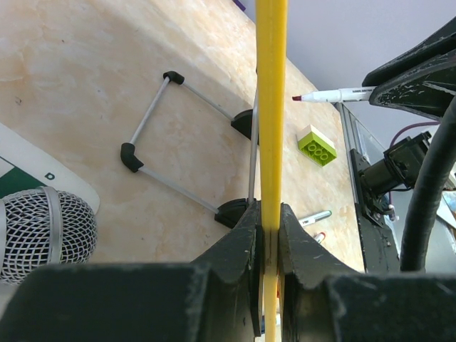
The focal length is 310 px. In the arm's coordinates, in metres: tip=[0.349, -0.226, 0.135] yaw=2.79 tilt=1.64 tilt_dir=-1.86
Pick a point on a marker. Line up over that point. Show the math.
Marker: at (349, 94)
Going straight down, the gripper lands at: (155, 291)
Gap right in the picture ≈ 0.045 m
Gap up in the picture ≈ 0.108 m
Picture right, in the arm's axes = (cos(yaw), sin(yaw)) = (cos(2.79), sin(2.79)) = (-0.939, 0.344)
Picture up, in the arm's axes = (-sin(yaw), cos(yaw)) = (-0.344, -0.939)
Move = gap right * picture right + gap up * picture up = 0.045 * (-0.939, 0.344) + 0.108 * (-0.344, -0.939) = (-0.079, -0.086) m
Target = tip + move = (0.349, -0.226) + (-0.079, -0.086) = (0.270, -0.312) m
Distance to move = sqrt((-0.079)^2 + (-0.086)^2) = 0.117 m
Already lined up (within 0.02 m)? 0.117 >= 0.02, so no
